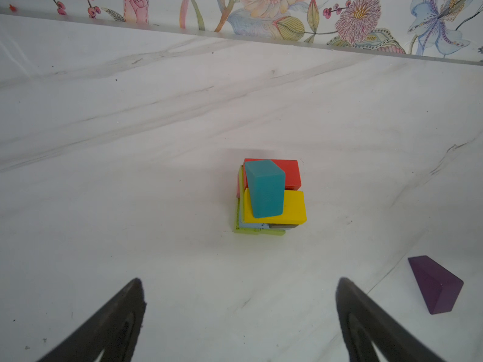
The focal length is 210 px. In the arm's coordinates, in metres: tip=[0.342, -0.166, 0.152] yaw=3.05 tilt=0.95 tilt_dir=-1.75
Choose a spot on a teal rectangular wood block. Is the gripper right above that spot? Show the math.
Teal rectangular wood block: pixel (266, 177)
Spot straight below the gripper: (222, 290)
Gap right in the picture ≈ 0.034 m
Gap up in the picture ≈ 0.087 m
Picture right, in the arm's axes = (cos(yaw), sin(yaw)) = (cos(3.05), sin(3.05)) = (-0.996, 0.091)
Picture up, in the arm's axes = (-sin(yaw), cos(yaw)) = (-0.091, -0.996)
Move = gap right × picture right + gap up × picture up = 0.034 × (-0.996, 0.091) + 0.087 × (-0.091, -0.996) = (-0.042, -0.084) m
New position = tip + move = (0.342, -0.166) + (-0.042, -0.084) = (0.300, -0.250) m
Length of the move = √((-0.042)² + (-0.084)²) = 0.094 m
Lined up (within 0.02 m)? 0.094 ≥ 0.02, so no
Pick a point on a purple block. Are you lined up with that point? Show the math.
Purple block: pixel (439, 283)
Spot straight below the gripper: (222, 290)
Gap right in the picture ≈ 0.236 m
Gap up in the picture ≈ 0.005 m
Picture right, in the arm's axes = (cos(yaw), sin(yaw)) = (cos(3.05), sin(3.05)) = (-0.996, 0.091)
Picture up, in the arm's axes = (-sin(yaw), cos(yaw)) = (-0.091, -0.996)
Move = gap right × picture right + gap up × picture up = 0.236 × (-0.996, 0.091) + 0.005 × (-0.091, -0.996) = (-0.236, 0.016) m
New position = tip + move = (0.342, -0.166) + (-0.236, 0.016) = (0.106, -0.150) m
Length of the move = √((-0.236)² + 0.016²) = 0.237 m
Lined up (within 0.02 m)? 0.237 ≥ 0.02, so no
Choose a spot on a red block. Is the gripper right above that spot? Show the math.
Red block: pixel (293, 176)
Spot straight below the gripper: (222, 290)
Gap right in the picture ≈ 0.070 m
Gap up in the picture ≈ 0.103 m
Picture right, in the arm's axes = (cos(yaw), sin(yaw)) = (cos(3.05), sin(3.05)) = (-0.996, 0.091)
Picture up, in the arm's axes = (-sin(yaw), cos(yaw)) = (-0.091, -0.996)
Move = gap right × picture right + gap up × picture up = 0.070 × (-0.996, 0.091) + 0.103 × (-0.091, -0.996) = (-0.079, -0.096) m
New position = tip + move = (0.342, -0.166) + (-0.079, -0.096) = (0.263, -0.262) m
Length of the move = √((-0.079)² + (-0.096)²) = 0.124 m
Lined up (within 0.02 m)? 0.124 ≥ 0.02, so no
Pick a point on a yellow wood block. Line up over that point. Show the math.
Yellow wood block: pixel (293, 216)
Spot straight below the gripper: (222, 290)
Gap right in the picture ≈ 0.065 m
Gap up in the picture ≈ 0.060 m
Picture right, in the arm's axes = (cos(yaw), sin(yaw)) = (cos(3.05), sin(3.05)) = (-0.996, 0.091)
Picture up, in the arm's axes = (-sin(yaw), cos(yaw)) = (-0.091, -0.996)
Move = gap right × picture right + gap up × picture up = 0.065 × (-0.996, 0.091) + 0.060 × (-0.091, -0.996) = (-0.070, -0.054) m
New position = tip + move = (0.342, -0.166) + (-0.070, -0.054) = (0.272, -0.220) m
Length of the move = √((-0.070)² + (-0.054)²) = 0.088 m
Lined up before moving (within 0.02 m)? 0.088 ≥ 0.02, so no
